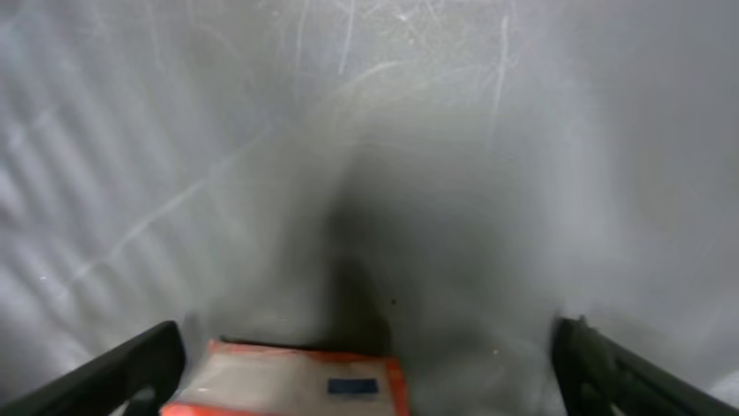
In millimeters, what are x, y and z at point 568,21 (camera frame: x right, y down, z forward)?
(44, -42, 83)

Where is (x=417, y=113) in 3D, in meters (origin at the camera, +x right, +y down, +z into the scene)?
(0.011, -0.023, 0.089)

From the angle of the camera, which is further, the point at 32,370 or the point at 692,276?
the point at 32,370

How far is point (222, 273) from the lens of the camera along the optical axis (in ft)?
0.333

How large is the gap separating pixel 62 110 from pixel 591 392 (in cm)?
14.5

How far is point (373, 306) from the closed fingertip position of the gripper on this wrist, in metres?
0.009

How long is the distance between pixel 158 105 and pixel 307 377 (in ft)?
0.253

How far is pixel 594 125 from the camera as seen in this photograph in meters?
0.087

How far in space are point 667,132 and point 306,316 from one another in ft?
0.326

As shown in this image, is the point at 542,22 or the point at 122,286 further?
the point at 122,286

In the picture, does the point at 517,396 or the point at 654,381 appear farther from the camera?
the point at 517,396

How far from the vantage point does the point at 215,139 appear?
94 millimetres

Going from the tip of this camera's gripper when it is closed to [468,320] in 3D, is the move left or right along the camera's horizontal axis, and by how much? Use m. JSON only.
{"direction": "right", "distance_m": 0.027}

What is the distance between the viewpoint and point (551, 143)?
0.088 metres

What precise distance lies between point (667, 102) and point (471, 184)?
1.87 inches

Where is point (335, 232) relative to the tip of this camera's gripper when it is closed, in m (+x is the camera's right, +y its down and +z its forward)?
(-0.008, -0.028, 0.001)

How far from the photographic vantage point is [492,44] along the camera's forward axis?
85 millimetres

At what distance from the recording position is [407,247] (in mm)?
96

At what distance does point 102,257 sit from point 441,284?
9.4 centimetres

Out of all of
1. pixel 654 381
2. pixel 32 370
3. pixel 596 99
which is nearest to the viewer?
pixel 654 381

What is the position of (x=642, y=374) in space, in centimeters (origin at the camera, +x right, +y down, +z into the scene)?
(4.9, 3.0, 6.6)

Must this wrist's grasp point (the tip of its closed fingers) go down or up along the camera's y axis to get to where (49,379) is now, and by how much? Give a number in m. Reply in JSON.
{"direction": "down", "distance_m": 0.018}

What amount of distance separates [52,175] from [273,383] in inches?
3.19

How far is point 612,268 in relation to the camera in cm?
9.3

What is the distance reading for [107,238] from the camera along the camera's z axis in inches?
4.02

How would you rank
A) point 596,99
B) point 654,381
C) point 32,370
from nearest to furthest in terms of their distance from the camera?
1. point 654,381
2. point 596,99
3. point 32,370

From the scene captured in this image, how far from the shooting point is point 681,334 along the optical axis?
0.312 ft
